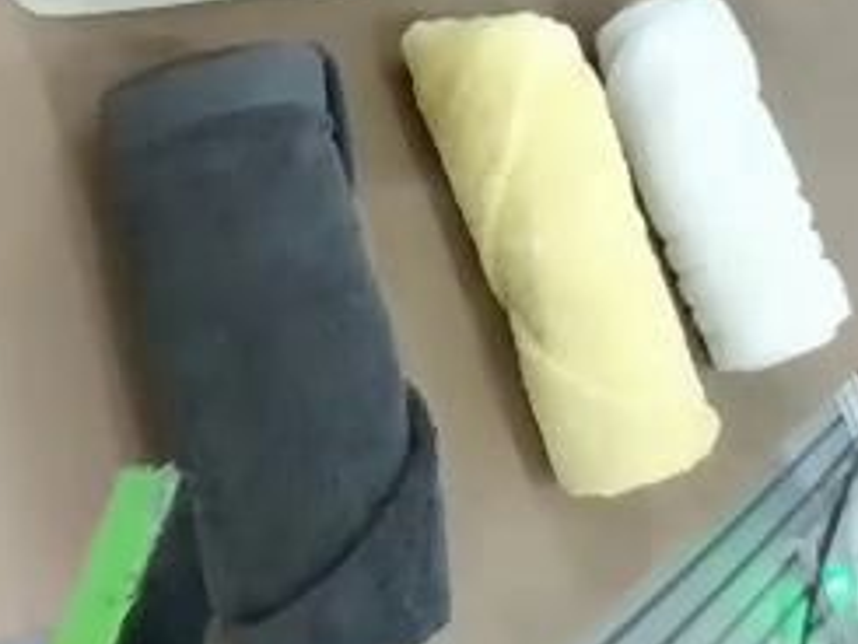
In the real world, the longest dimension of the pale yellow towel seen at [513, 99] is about 21.3 cm.
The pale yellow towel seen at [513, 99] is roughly 7.2 cm across.
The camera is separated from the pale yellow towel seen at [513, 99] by 54.5 cm.
